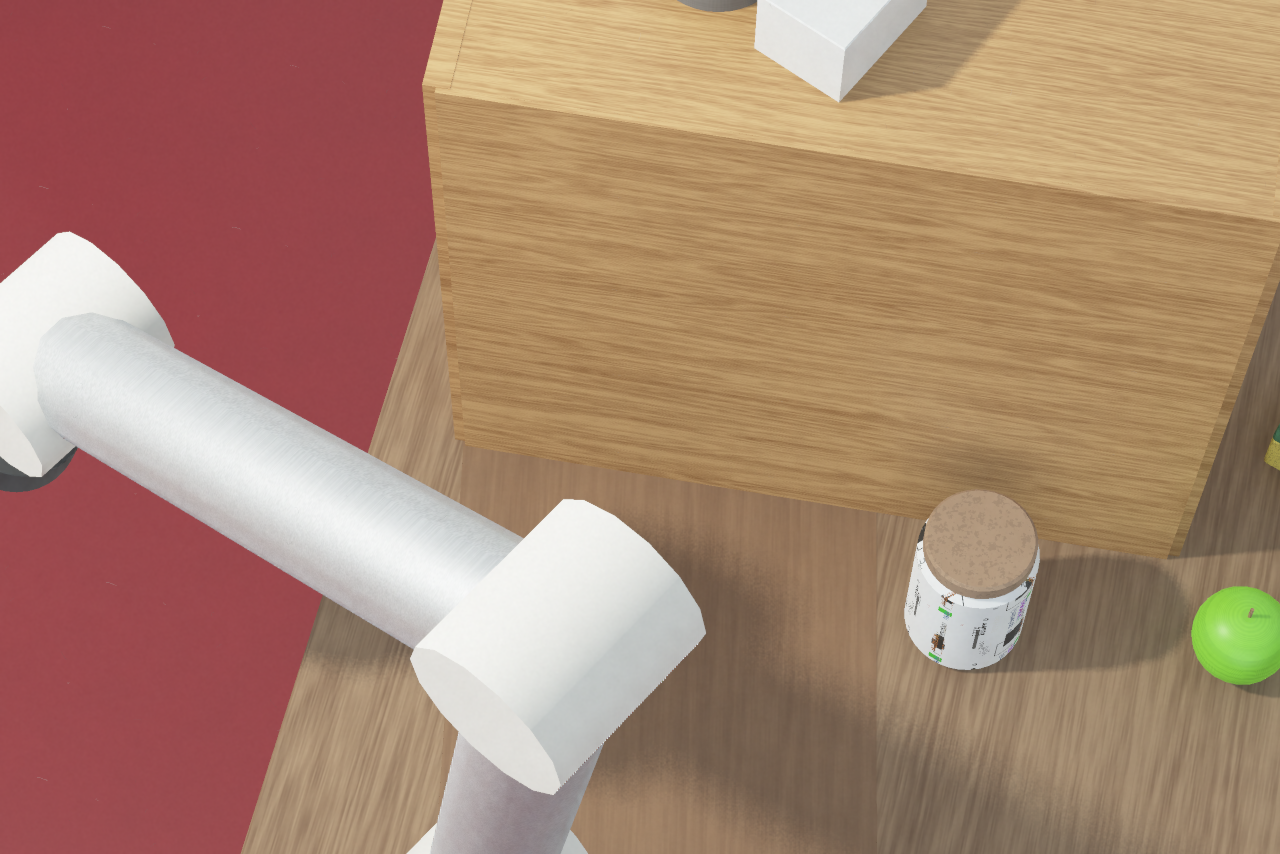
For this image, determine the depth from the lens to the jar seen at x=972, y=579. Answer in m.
1.95 m
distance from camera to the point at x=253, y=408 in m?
1.54 m
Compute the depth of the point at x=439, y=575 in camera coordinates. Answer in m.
1.41 m
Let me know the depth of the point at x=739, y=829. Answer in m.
2.00 m
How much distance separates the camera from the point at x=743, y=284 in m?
1.88 m
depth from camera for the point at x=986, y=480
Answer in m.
2.04 m
